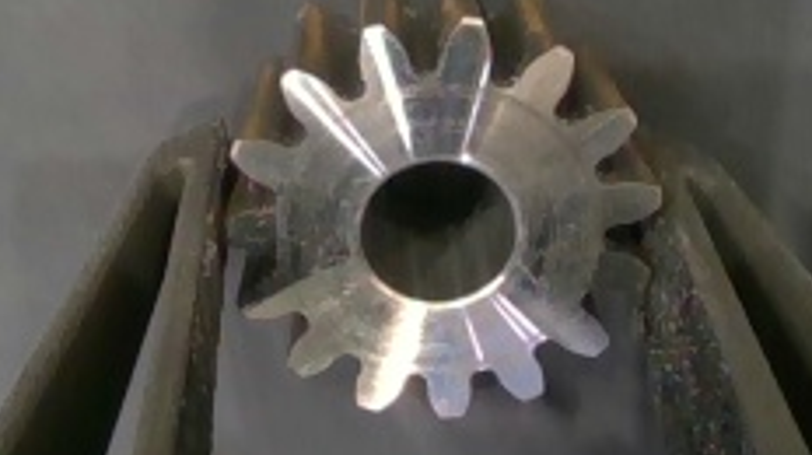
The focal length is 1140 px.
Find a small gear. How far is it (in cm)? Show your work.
Pixel: (488, 264)
Edges: (279, 229), (660, 202)
Span in the image = sqrt((660 - 279)^2 + (229 - 202)^2) = 382 px
Real span ≈ 3.7 cm
Depth = focal length * real span / span in the image = 1140 * 3.7 / 382 = 11.0 cm
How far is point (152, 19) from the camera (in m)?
0.12
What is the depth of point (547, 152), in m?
0.11
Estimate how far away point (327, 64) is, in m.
0.12
